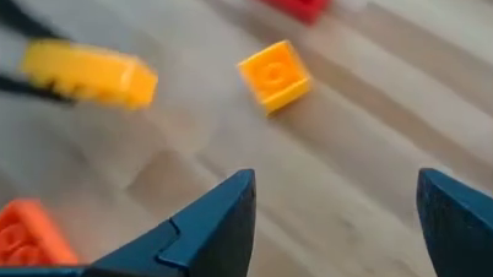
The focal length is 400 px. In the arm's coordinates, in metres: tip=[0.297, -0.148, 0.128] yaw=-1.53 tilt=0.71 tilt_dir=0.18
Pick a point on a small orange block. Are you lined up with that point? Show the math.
Small orange block: at (272, 69)
Going straight down, the gripper lands at: (347, 226)
Gap right in the image ≈ -0.043 m
Gap up in the image ≈ 0.093 m
Image right, in the arm's axes = (cos(yaw), sin(yaw)) = (cos(-1.53), sin(-1.53)) = (0.041, -0.999)
Image up, in the arm's axes = (-sin(yaw), cos(yaw)) = (0.999, 0.041)
Move = gap right * image right + gap up * image up = -0.043 * (0.041, -0.999) + 0.093 * (0.999, 0.041) = (0.091, 0.047) m
Target = tip + move = (0.297, -0.148) + (0.091, 0.047) = (0.388, -0.101) m
Length of the move = sqrt(0.091^2 + 0.047^2) = 0.102 m
Lined up (within 0.02 m)? 0.102 >= 0.02, so no
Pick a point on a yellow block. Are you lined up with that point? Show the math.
Yellow block: at (95, 74)
Going straight down, the gripper lands at: (347, 226)
Gap right in the image ≈ -0.144 m
Gap up in the image ≈ 0.082 m
Image right, in the arm's axes = (cos(yaw), sin(yaw)) = (cos(-1.53), sin(-1.53)) = (0.041, -0.999)
Image up, in the arm's axes = (-sin(yaw), cos(yaw)) = (0.999, 0.041)
Move = gap right * image right + gap up * image up = -0.144 * (0.041, -0.999) + 0.082 * (0.999, 0.041) = (0.076, 0.147) m
Target = tip + move = (0.297, -0.148) + (0.076, 0.147) = (0.373, -0.001) m
Length of the move = sqrt(0.076^2 + 0.147^2) = 0.165 m
Lined up (within 0.02 m)? 0.165 >= 0.02, so no
